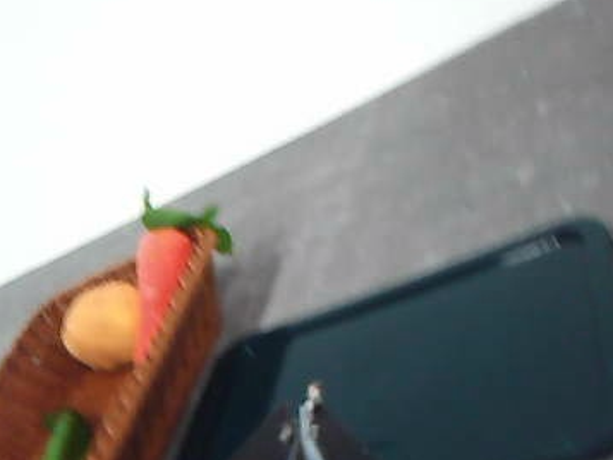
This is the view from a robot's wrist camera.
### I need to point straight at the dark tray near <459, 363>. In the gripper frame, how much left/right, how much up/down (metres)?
Shift 0.082 m right and 0.113 m down.

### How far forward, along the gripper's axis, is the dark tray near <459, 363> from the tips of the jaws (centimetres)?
The dark tray near <459, 363>: 23.6 cm.

